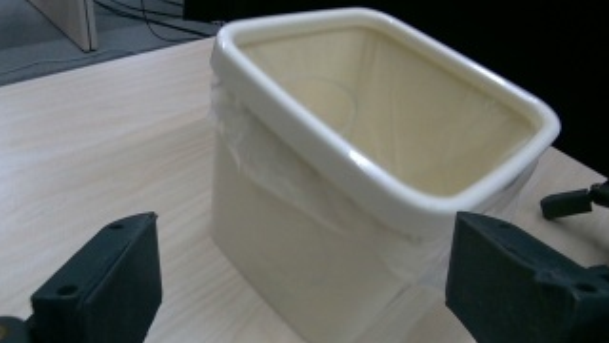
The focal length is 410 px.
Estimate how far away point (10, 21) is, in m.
1.723
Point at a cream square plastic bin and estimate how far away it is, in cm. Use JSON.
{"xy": [379, 138], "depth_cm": 33.8}
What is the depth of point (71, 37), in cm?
170.7
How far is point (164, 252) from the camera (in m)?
0.301
